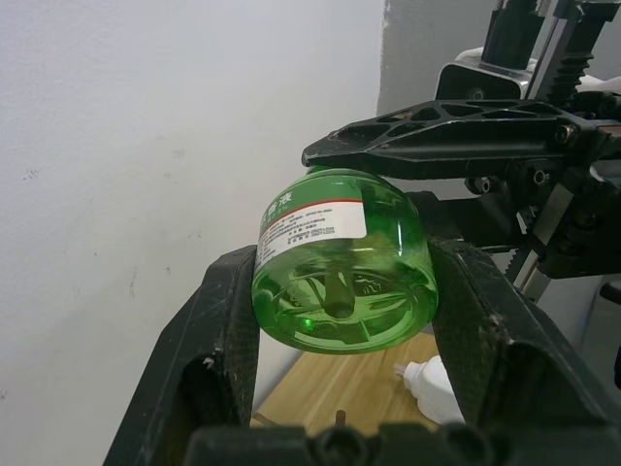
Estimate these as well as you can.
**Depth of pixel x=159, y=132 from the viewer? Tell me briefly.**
The z-distance from the camera to pixel x=159, y=132 is 24.2 centimetres.

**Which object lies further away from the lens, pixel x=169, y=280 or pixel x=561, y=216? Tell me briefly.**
Seen from the camera, of pixel x=169, y=280 and pixel x=561, y=216 the further one is pixel x=169, y=280.

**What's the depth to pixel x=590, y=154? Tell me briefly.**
From where the picture was taken, pixel x=590, y=154 is about 9.8 centimetres away.

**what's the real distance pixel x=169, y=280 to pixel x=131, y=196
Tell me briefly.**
The Euclidean distance from pixel x=169, y=280 to pixel x=131, y=196 measures 6.5 centimetres.

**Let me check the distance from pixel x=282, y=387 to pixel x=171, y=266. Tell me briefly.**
The segment joining pixel x=282, y=387 and pixel x=171, y=266 has a length of 21.4 centimetres.

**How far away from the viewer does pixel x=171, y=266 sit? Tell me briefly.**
Looking through the camera, pixel x=171, y=266 is about 26.3 centimetres away.

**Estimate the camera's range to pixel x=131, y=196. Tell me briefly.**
Pixel x=131, y=196 is at a depth of 22.8 centimetres.

